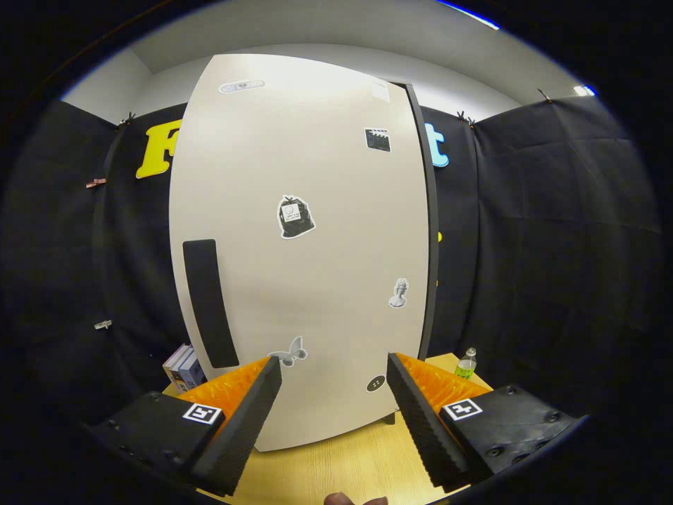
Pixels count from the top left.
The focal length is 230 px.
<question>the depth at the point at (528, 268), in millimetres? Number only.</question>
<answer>707</answer>
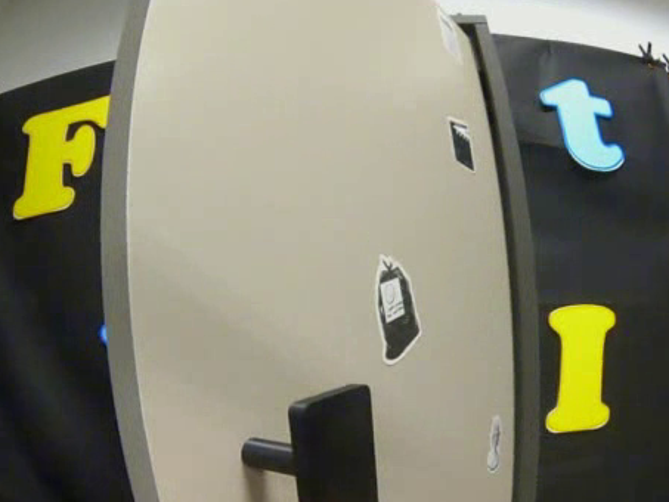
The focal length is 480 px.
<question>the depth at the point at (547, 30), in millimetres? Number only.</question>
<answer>1052</answer>
